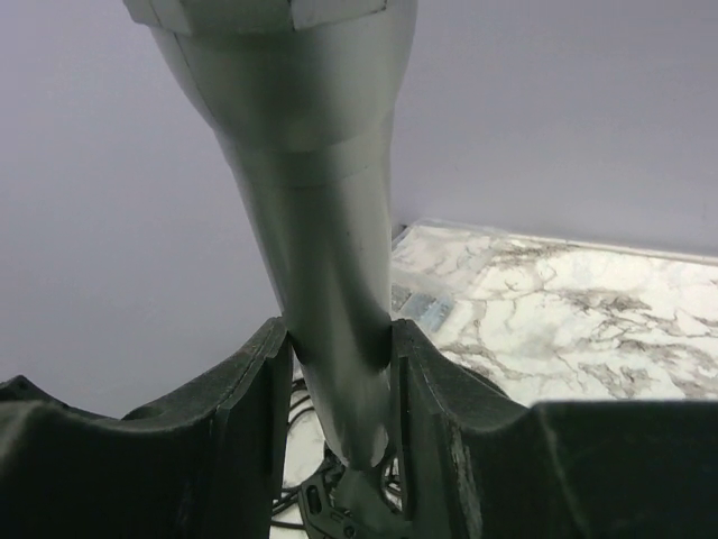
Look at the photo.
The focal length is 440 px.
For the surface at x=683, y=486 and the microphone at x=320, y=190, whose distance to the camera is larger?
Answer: microphone at x=320, y=190
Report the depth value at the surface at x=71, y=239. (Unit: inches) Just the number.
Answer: 22.0
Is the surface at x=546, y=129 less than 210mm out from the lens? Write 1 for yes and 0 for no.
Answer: 0
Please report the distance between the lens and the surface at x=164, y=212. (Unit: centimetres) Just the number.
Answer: 62.0
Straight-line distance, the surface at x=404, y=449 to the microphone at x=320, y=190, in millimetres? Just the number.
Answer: 67
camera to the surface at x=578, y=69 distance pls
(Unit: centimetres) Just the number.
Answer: 41.7
